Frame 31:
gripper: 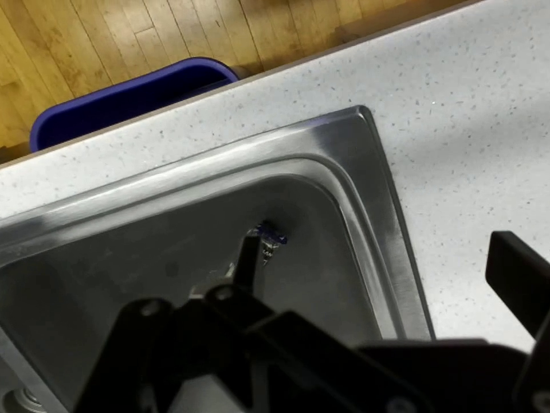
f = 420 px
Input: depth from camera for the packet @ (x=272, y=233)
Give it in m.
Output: About 0.505 m
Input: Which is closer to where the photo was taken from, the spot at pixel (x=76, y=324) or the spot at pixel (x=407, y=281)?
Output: The spot at pixel (x=407, y=281)
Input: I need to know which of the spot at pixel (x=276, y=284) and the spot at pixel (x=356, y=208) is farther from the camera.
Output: The spot at pixel (x=276, y=284)
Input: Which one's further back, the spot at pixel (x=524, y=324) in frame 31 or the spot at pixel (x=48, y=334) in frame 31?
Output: The spot at pixel (x=48, y=334) in frame 31
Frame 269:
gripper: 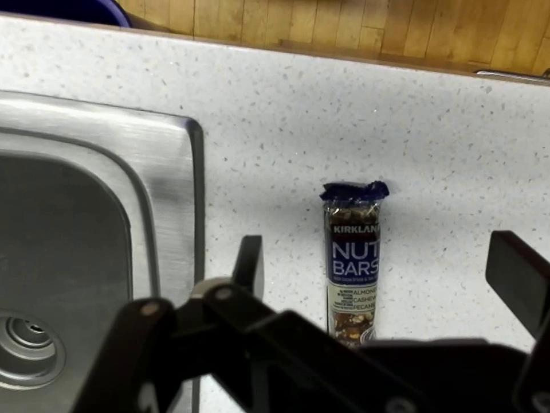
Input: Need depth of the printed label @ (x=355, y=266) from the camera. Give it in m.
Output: About 0.268 m
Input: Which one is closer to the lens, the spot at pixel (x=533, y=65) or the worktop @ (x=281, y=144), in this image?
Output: The worktop @ (x=281, y=144)
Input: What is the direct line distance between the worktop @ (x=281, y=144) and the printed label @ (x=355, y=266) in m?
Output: About 0.091 m
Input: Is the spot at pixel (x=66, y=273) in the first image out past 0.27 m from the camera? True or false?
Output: True
